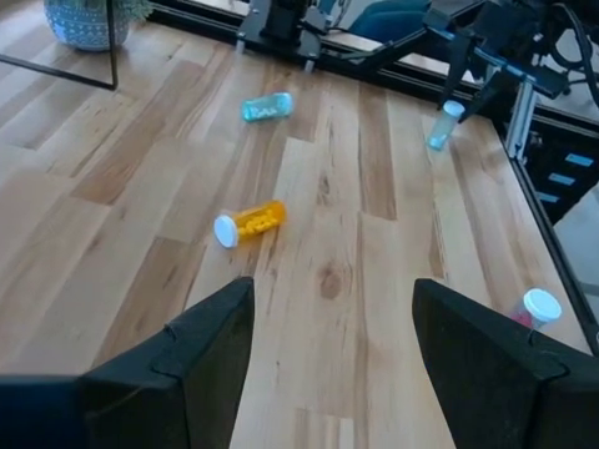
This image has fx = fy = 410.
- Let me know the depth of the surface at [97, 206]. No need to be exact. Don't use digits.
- fourteen inches
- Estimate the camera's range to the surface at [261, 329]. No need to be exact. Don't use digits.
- twelve inches
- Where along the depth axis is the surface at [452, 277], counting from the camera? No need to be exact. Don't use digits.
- fifteen inches
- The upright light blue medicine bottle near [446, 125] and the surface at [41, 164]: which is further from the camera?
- the upright light blue medicine bottle near [446, 125]
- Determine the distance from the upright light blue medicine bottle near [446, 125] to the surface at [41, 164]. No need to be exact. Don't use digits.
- eighteen inches
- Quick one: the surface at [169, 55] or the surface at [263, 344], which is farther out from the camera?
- the surface at [169, 55]
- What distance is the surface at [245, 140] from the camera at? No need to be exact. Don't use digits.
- eighteen inches
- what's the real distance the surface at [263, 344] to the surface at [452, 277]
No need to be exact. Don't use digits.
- eight inches
